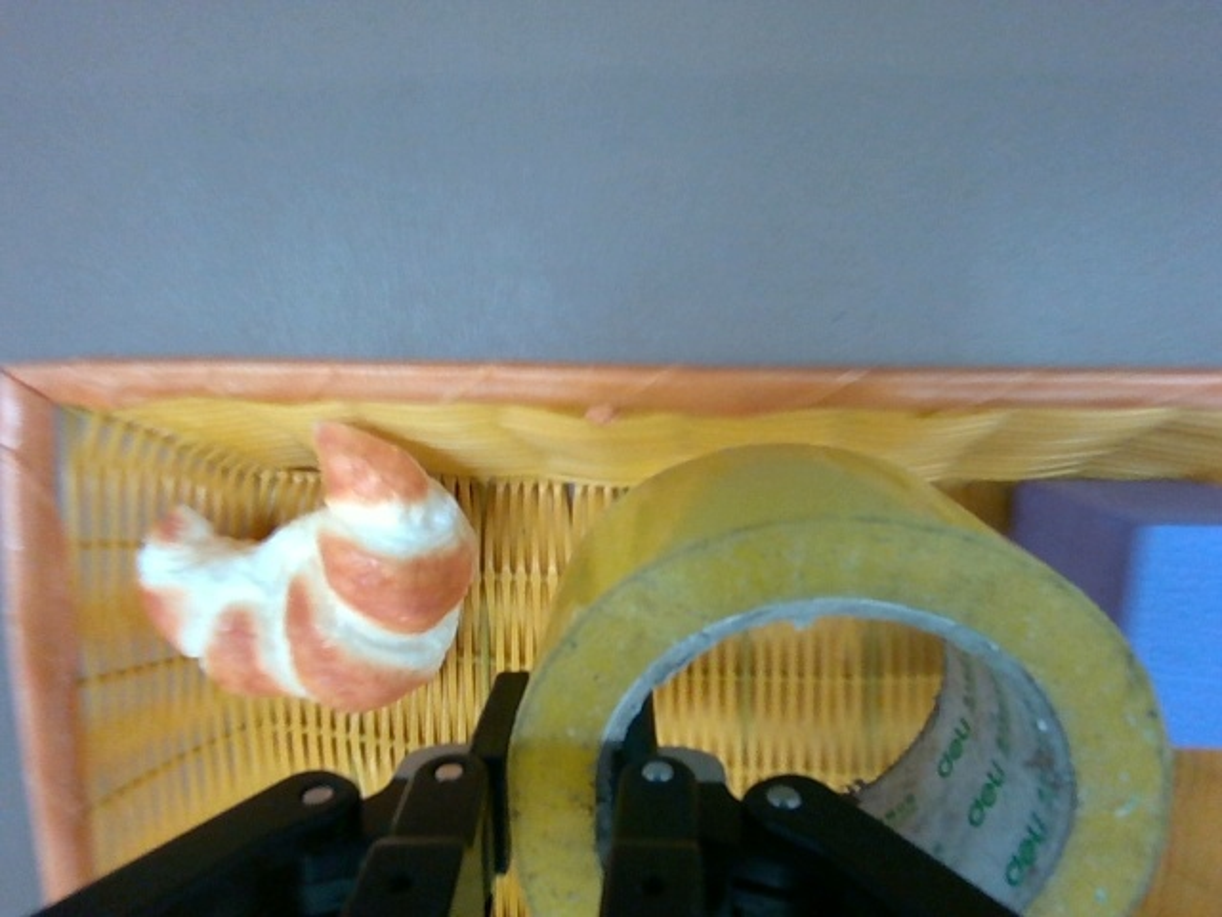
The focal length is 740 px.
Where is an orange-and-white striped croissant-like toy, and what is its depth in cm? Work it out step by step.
Pixel: (321, 570)
Opposite edges: (189, 658), (459, 507)
Apparent size = sqrt((459 - 189)^2 + (658 - 507)^2) = 309 px
Actual size: about 9.5 cm
Depth = focal length * actual size / apparent size = 740 * 9.5 / 309 = 22.8 cm
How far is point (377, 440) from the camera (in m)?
0.210
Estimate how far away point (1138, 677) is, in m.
0.113
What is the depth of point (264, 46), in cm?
24.3
